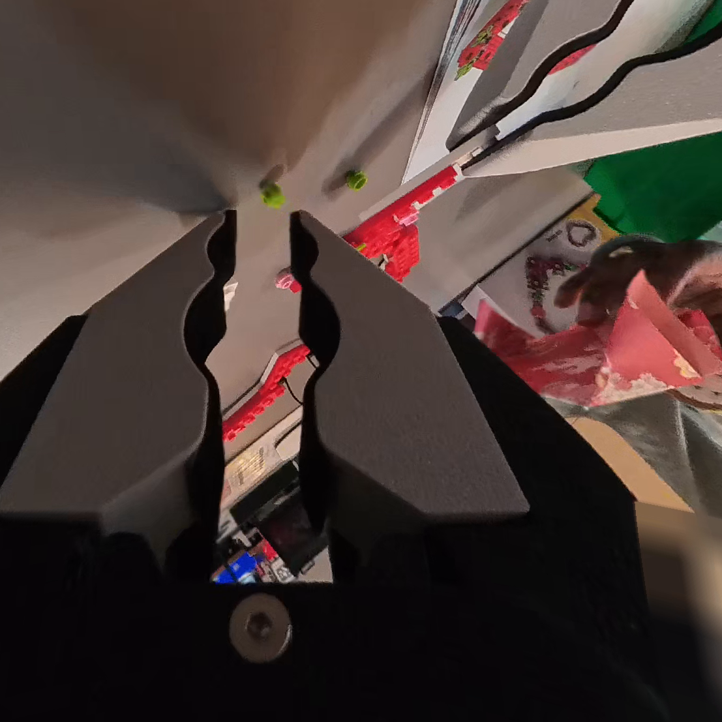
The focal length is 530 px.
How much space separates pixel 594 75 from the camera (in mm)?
285

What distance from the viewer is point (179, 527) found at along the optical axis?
0.08 metres

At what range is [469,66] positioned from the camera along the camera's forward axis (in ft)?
0.58

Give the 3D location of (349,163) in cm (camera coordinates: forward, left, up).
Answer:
(17.4, 0.5, 7.0)

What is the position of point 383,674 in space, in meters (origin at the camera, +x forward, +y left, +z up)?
(0.054, -0.001, -0.027)

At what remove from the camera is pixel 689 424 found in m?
0.67

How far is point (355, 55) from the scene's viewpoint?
12.7 cm

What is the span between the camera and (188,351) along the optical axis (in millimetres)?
91

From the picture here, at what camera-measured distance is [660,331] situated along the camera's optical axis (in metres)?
0.32

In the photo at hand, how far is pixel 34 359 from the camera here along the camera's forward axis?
0.260ft

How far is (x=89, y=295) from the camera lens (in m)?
0.13
